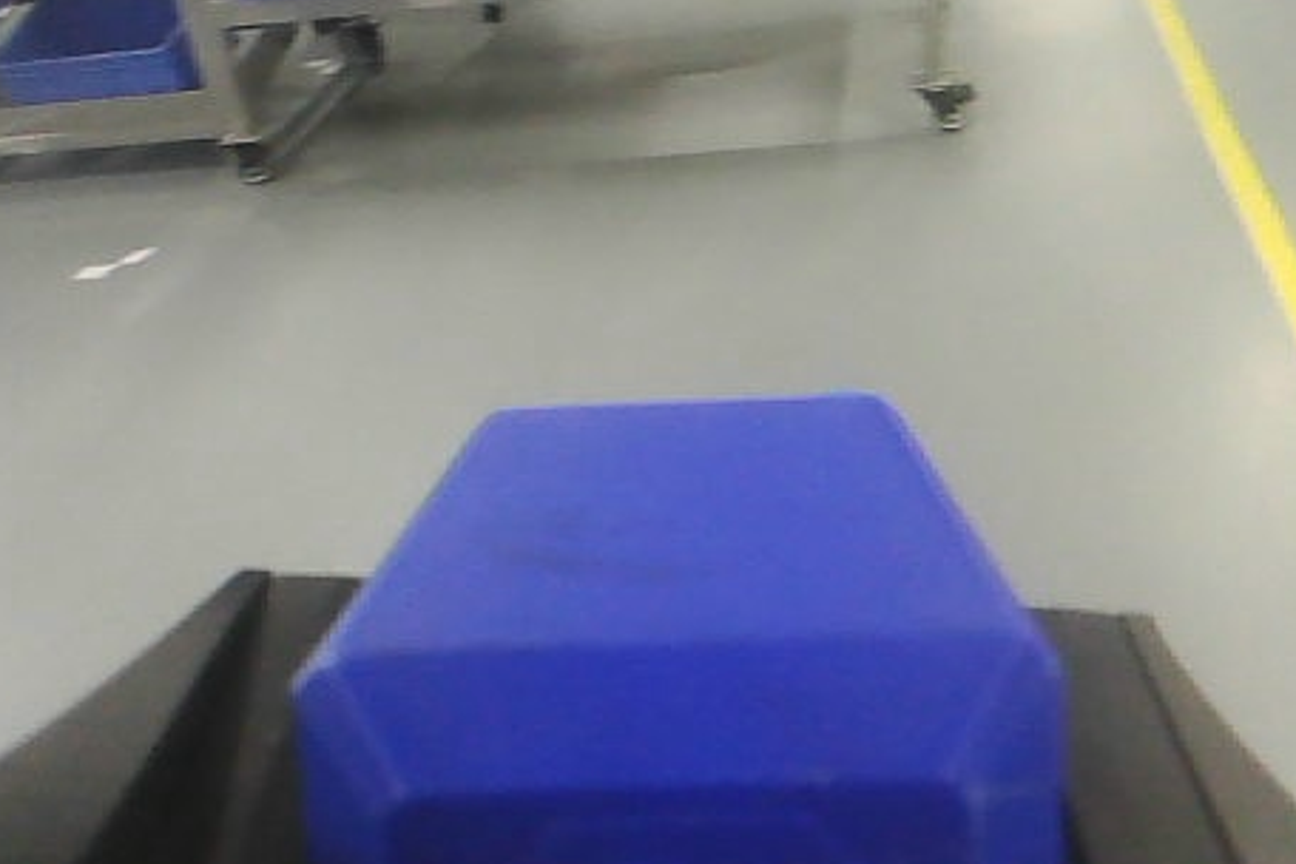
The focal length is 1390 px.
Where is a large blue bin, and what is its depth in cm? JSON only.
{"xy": [683, 777], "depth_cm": 7.6}
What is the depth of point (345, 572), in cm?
176.4
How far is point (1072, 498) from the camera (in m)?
1.678
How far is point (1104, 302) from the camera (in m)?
2.027
